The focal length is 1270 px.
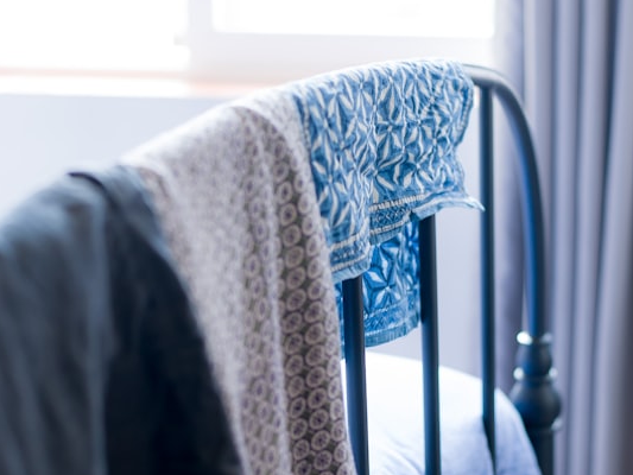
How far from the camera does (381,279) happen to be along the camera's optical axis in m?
1.09

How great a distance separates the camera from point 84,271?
2.03 ft

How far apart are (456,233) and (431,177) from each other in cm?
105

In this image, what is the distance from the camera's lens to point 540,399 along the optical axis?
4.78 feet

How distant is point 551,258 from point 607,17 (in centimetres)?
38

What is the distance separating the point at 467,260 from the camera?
215 cm

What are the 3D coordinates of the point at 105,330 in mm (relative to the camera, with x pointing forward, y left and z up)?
(642, 108, -47)

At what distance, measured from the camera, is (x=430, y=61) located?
1.12 meters

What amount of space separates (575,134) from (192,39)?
82 centimetres

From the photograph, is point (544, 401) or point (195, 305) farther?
point (544, 401)

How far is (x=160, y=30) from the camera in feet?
8.28

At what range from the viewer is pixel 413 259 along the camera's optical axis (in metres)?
1.14

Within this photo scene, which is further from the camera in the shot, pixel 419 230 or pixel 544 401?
pixel 544 401

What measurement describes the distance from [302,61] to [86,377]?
1.80 meters

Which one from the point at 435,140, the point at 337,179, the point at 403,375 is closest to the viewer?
the point at 337,179

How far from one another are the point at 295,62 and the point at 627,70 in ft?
2.26

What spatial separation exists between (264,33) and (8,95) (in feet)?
1.61

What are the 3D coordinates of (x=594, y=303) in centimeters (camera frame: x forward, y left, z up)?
(200, -44, -10)

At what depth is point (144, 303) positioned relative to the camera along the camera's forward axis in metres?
0.66

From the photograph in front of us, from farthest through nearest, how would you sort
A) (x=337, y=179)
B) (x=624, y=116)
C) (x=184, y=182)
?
(x=624, y=116)
(x=337, y=179)
(x=184, y=182)

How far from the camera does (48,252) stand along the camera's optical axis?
23.7 inches

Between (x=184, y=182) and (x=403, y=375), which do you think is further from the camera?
(x=403, y=375)

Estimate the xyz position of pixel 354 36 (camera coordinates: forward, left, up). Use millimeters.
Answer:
(2276, -67, 359)
